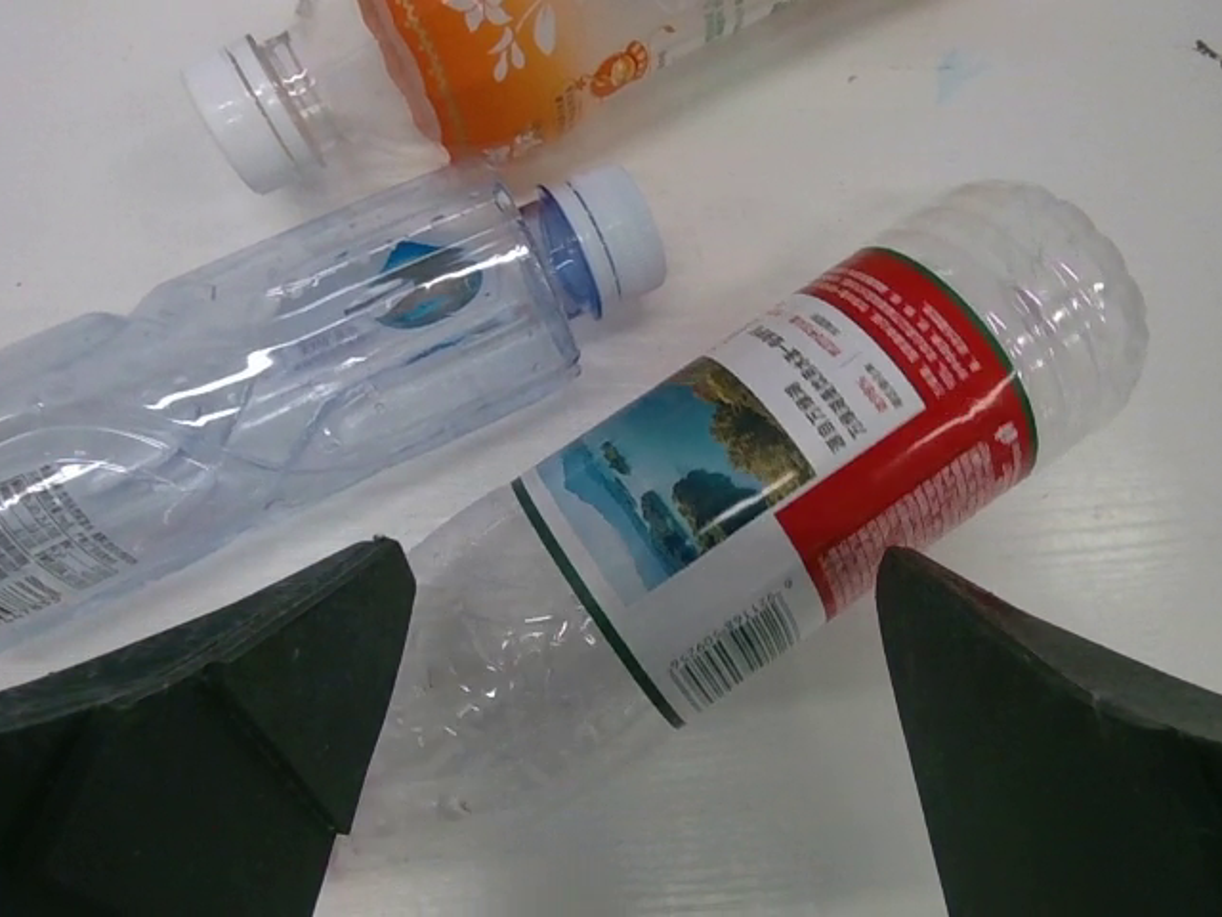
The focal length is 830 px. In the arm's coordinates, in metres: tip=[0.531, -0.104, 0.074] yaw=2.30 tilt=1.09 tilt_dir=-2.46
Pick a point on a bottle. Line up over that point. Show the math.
Bottle: pixel (56, 472)
Where the gripper would land: (639, 560)
Offset right in the image ~ -0.109 m
Offset up in the image ~ 0.016 m
Image right, in the arm's axes = (cos(yaw), sin(yaw)) = (cos(2.30), sin(2.30)) = (-0.666, 0.746)
Image up, in the arm's axes = (-sin(yaw), cos(yaw)) = (-0.746, -0.666)
Move = offset right * image right + offset up * image up = -0.109 * (-0.666, 0.746) + 0.016 * (-0.746, -0.666) = (0.061, -0.092) m
Goal = tip + move = (0.531, -0.104) + (0.061, -0.092) = (0.592, -0.196) m
Distance to move = sqrt(0.061**2 + (-0.092)**2) = 0.110 m
Lined up already (within 0.02 m)? 0.110 >= 0.02, so no
